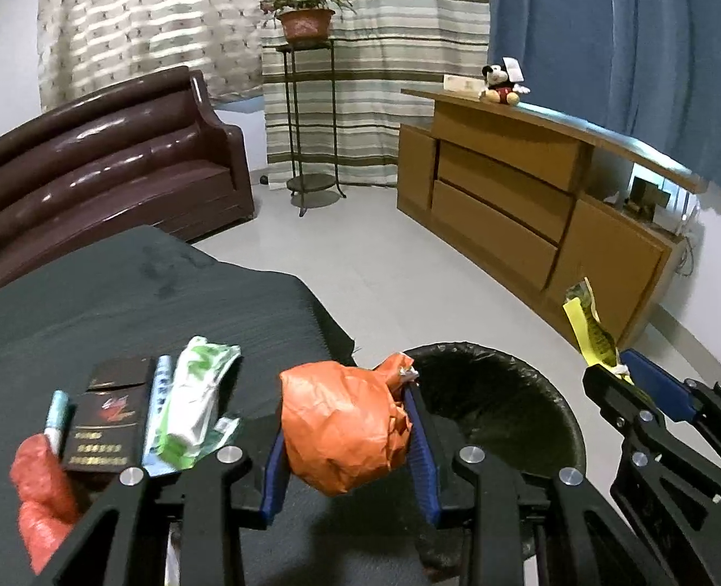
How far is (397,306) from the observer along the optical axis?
1.129 metres

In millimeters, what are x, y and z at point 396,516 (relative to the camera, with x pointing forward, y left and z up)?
(132, -18, -106)

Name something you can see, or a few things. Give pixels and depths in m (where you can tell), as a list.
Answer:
- flat dark cigarette box [107,420]: 0.142 m
- crinkled green-and-white pouch [196,398]: 0.160 m
- thin blue-and-white tube [58,420]
- crumpled orange plastic bag [343,425]: 0.081 m
- wooden cabinet [516,203]: 1.002 m
- shiny brown sofa [93,176]: 1.282 m

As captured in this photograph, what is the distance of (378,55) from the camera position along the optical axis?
4.911ft

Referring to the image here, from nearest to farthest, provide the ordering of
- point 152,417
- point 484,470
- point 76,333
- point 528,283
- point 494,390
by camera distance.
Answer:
1. point 484,470
2. point 152,417
3. point 76,333
4. point 494,390
5. point 528,283

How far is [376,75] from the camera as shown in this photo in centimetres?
156.8

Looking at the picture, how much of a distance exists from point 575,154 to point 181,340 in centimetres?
96.0

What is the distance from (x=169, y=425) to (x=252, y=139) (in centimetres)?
217.8

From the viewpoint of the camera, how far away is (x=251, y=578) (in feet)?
0.336

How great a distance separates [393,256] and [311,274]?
1.137 feet

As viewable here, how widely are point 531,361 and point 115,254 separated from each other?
3.450ft

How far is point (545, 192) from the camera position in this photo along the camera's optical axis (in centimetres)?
87.5

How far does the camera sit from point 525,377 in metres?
0.328

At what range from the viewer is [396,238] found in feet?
4.898

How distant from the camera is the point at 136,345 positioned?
0.213 m

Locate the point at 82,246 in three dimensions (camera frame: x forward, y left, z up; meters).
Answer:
(1.086, 1.234, 0.227)

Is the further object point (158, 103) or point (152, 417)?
point (158, 103)

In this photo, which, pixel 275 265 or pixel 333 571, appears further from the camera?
pixel 275 265
